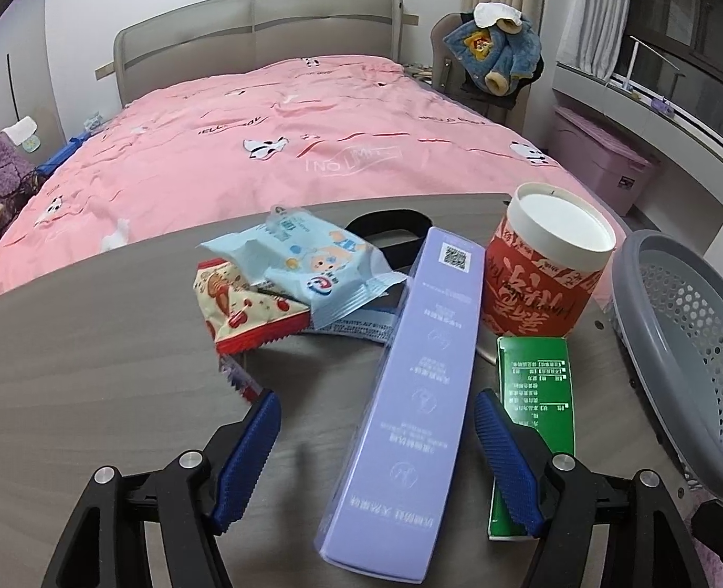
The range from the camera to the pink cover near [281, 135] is 55 cm.
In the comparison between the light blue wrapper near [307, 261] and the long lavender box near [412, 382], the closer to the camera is the long lavender box.
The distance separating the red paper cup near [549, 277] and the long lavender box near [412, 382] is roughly 7 cm.
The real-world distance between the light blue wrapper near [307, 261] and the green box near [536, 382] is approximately 12 cm.
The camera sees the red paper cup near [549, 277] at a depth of 12 cm.
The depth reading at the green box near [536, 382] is 11 cm.
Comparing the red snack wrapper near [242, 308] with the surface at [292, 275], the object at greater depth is the surface at [292, 275].
